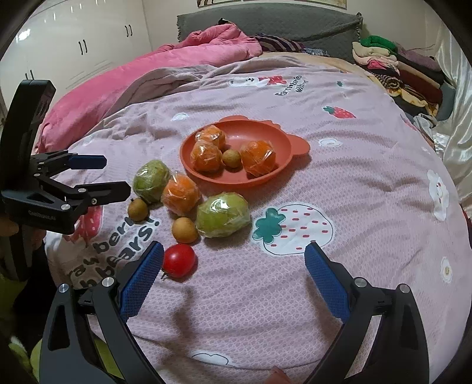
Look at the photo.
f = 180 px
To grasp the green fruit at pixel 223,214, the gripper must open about 5.0 centimeters.
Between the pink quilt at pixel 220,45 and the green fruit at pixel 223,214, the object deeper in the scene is the pink quilt.
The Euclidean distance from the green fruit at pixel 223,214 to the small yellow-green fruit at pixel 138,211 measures 10.4 centimeters.
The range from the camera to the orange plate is 26.3 centimeters.
